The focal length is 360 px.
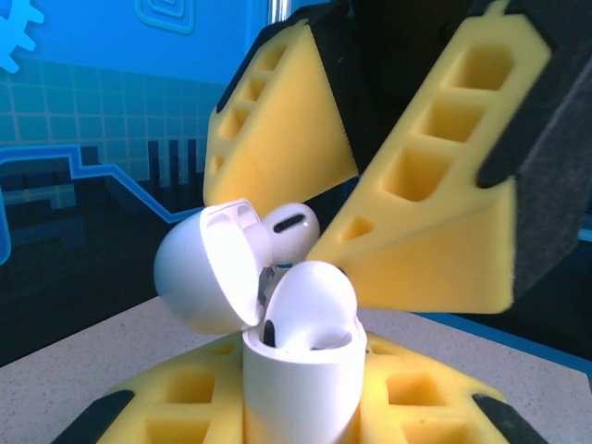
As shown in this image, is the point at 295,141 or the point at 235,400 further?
the point at 295,141

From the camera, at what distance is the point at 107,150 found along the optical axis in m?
0.556

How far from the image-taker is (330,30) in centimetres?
11.0

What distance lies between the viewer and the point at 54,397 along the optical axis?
447 mm

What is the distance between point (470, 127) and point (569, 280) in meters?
0.706

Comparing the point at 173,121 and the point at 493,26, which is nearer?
the point at 493,26

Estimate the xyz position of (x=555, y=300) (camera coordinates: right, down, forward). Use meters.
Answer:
(0.455, 0.138, 0.625)

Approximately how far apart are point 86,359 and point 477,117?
603 millimetres

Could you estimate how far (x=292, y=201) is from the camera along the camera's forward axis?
0.395ft

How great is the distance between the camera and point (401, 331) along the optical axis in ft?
2.108

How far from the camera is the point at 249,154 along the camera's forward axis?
0.104 meters

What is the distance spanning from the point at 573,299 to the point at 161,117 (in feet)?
2.545

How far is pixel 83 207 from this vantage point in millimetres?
543

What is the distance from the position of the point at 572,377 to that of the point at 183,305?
0.705 metres

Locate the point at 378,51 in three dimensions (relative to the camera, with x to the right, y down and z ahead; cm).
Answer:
(2.8, -5.7, 12.0)

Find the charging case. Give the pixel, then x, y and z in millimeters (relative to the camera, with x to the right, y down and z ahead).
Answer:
(305, 379), at (1, 23, 52)

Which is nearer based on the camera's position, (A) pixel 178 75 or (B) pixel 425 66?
(B) pixel 425 66

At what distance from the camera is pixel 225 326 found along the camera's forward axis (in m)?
0.063
